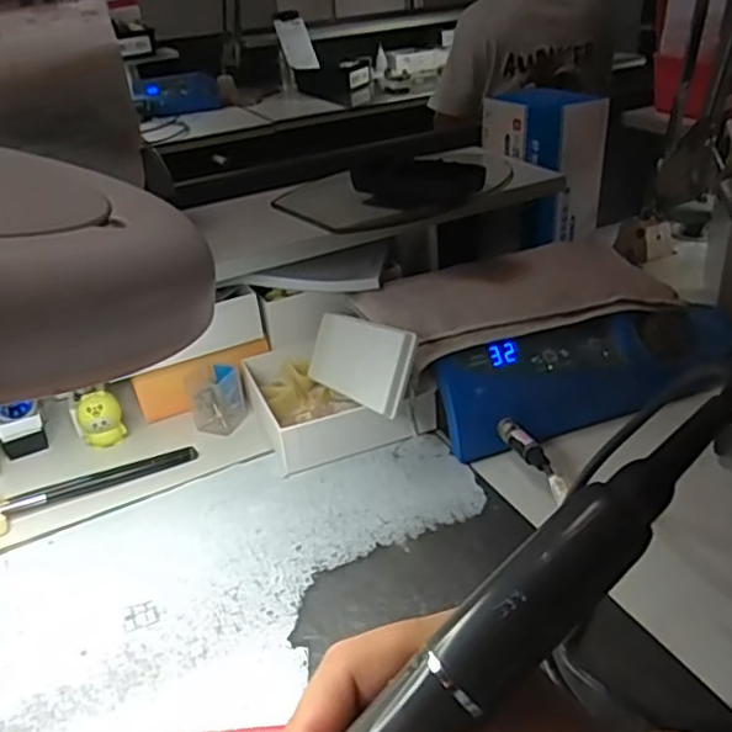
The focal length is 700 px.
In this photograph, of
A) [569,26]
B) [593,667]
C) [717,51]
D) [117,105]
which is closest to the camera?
[593,667]

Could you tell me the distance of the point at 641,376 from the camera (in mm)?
546

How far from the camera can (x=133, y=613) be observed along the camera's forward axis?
0.420 meters

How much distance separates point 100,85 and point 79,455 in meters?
0.296

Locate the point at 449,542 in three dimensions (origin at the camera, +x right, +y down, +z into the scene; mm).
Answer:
(53, 114, 450)

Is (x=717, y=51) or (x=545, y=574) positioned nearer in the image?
(x=545, y=574)

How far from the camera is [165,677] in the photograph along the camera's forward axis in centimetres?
38.2

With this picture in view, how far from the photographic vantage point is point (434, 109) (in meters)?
1.705

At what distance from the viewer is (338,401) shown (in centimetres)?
57.1

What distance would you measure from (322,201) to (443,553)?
0.335 metres

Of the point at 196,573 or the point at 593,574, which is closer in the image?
the point at 593,574

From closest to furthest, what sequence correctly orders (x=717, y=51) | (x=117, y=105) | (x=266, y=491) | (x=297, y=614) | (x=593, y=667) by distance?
(x=593, y=667), (x=297, y=614), (x=266, y=491), (x=117, y=105), (x=717, y=51)

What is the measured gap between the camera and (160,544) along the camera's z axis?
1.537 ft

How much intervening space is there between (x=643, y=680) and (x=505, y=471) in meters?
0.181

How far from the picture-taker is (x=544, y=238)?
2.440ft

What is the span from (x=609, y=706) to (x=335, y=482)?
238mm

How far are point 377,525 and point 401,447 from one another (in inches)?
3.41

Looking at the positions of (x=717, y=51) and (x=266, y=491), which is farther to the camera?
(x=717, y=51)

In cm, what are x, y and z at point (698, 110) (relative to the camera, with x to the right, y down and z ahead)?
(33.4, -25.7, 70.4)

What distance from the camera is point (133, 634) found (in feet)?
1.340

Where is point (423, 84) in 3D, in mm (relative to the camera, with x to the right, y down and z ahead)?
(166, -814, 2026)

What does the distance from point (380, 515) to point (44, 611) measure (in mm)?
216

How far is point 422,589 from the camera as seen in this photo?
0.420 meters
